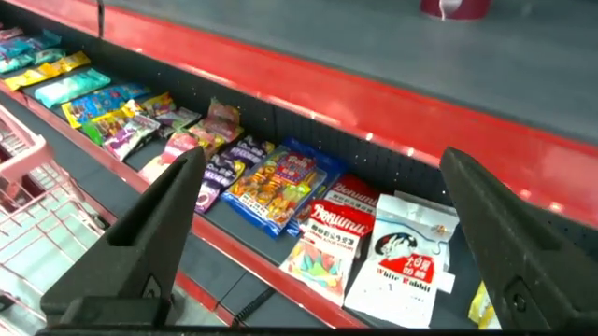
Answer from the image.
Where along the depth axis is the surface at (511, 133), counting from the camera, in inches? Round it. 7 inches, roughly.
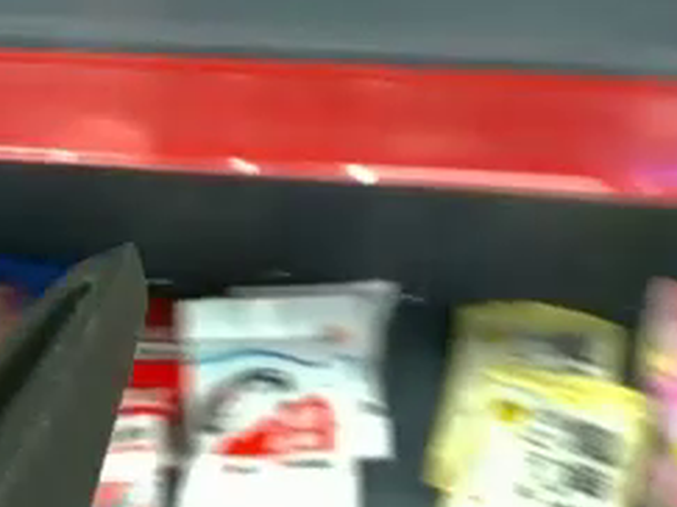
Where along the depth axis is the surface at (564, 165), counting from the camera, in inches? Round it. 13 inches, roughly.
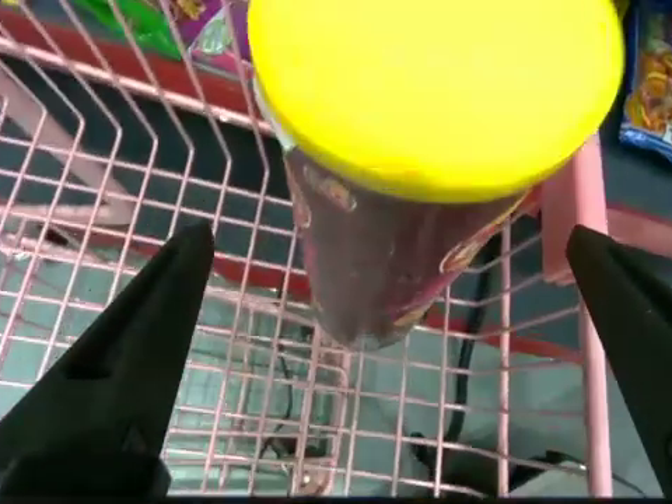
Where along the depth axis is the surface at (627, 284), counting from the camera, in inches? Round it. 4 inches, roughly.
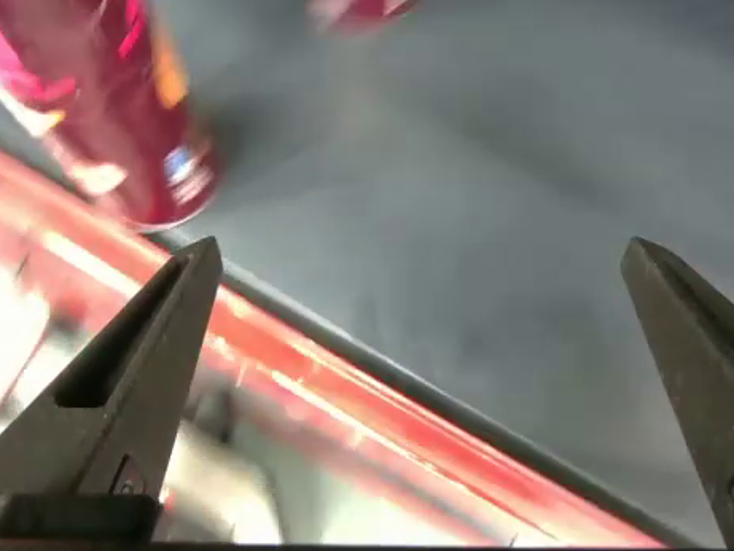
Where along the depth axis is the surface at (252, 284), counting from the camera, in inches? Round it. 11 inches, roughly.
